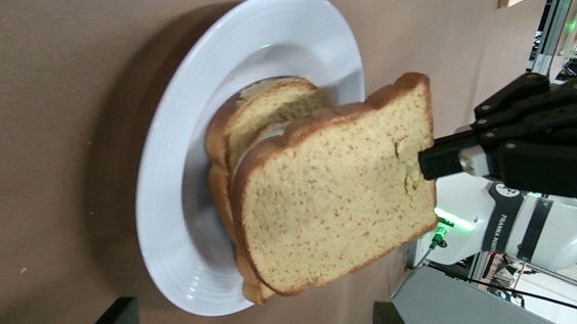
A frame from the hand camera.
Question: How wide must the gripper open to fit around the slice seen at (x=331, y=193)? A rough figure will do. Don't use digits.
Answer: fourteen centimetres

